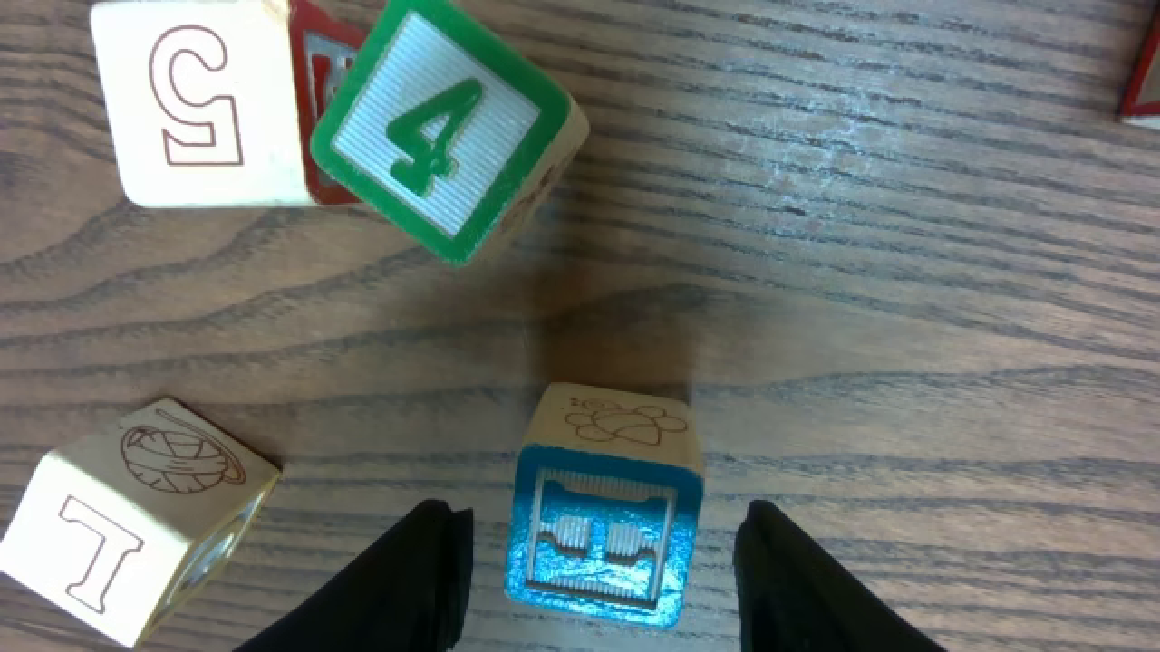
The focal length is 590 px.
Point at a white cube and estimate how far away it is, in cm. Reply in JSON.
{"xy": [147, 495], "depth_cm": 10.8}
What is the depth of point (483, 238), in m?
0.087
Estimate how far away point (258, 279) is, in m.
0.124
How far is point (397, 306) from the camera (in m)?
0.122
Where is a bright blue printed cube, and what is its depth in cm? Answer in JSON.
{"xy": [609, 469], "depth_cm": 9.1}
